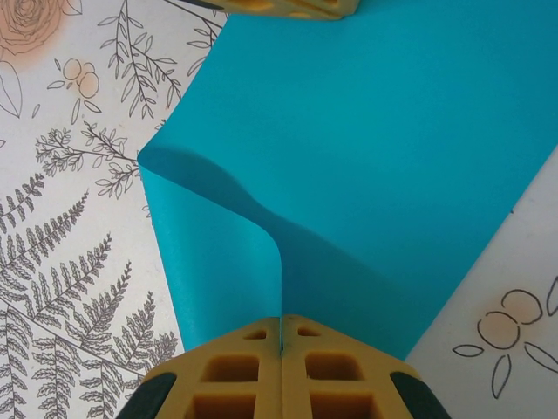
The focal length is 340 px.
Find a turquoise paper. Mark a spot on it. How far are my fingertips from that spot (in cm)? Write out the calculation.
Where the fingertips would meet: at (282, 334), depth ≈ 9.4 cm
Turquoise paper: at (337, 165), depth ≈ 9.8 cm
Ahead = object depth - fingertip depth = 9.8 - 9.4 = 0.4 cm
Right of the fingertips ≈ 1.6 cm
Down from the fingertips ≈ -4.6 cm
Straight-line distance = √(ahead² + right² + down²) = √(0.4² + 1.6² + (-4.6)²) = 4.9 cm
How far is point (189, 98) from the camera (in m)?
0.112
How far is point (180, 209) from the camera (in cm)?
10.9
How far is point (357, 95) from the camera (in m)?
0.097
